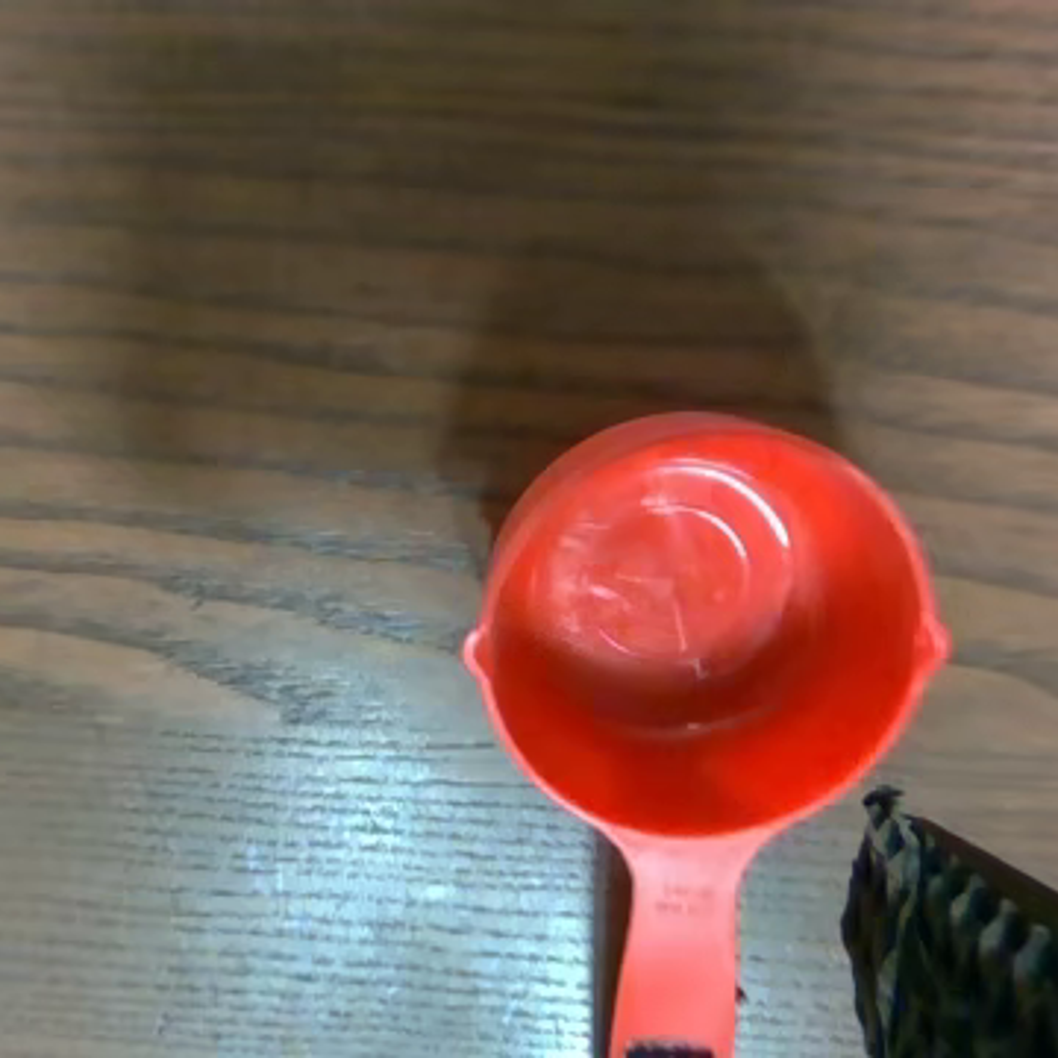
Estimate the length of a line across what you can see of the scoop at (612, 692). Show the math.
Physical span ≈ 5.8 cm
Edges: (481, 622), (822, 806)
Span in the image = √((822 − 481)² + (806 − 622)²) = 387 px
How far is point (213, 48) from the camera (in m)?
0.157
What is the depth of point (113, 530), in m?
0.169
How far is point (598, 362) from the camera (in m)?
0.161
